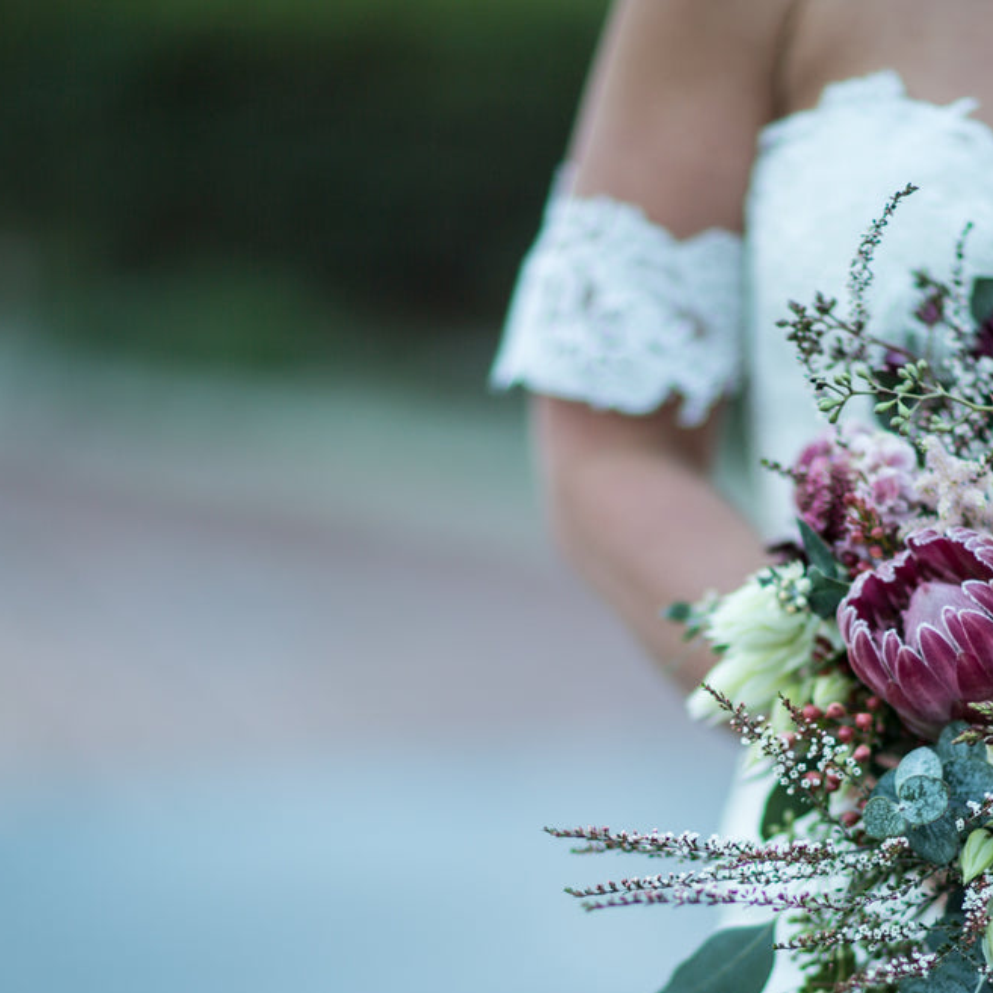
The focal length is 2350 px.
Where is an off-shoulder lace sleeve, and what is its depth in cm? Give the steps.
Position in the image: (624, 312)
Edges: (514, 295), (742, 328)
Span in pixels = sqrt((742 - 514)^2 + (328 - 295)^2) = 230 px
True span: about 10.6 cm
Depth = focal length * true span / span in pixels = 2350 * 10.6 / 230 = 108.3 cm
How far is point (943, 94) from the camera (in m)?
1.048
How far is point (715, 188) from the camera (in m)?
1.076
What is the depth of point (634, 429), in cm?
109.4
